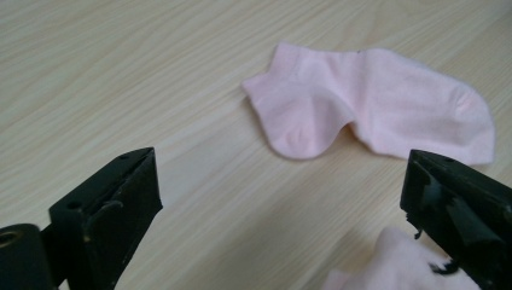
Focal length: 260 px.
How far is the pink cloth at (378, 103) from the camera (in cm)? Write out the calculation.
Physical size ≈ 15.8 cm
Opposite edges: (250, 100), (486, 107)
Apparent size = √((486 - 250)² + (107 - 100)²) = 236 px
Depth = focal length × physical size / apparent size = 260 × 15.8 / 236 = 17.4 cm
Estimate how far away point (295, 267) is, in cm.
15.3
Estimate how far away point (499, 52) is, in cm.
22.3
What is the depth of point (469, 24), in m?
0.235
